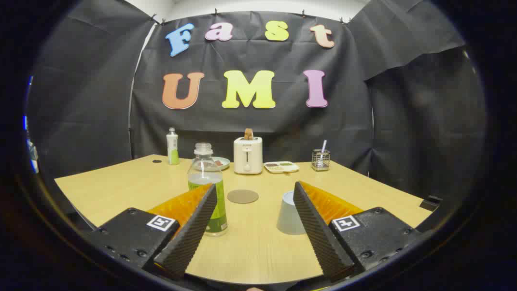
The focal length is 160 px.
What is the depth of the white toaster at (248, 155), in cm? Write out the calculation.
Real span ≈ 12.0 cm
Edge pixels: (233, 155), (261, 155)
Span in the image = 261 - 233 = 28 px
Depth = focal length · real span / span in the image = 160 · 12.0 / 28 = 68.6 cm
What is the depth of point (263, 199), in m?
0.393
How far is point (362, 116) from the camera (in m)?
0.903
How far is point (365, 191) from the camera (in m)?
0.371
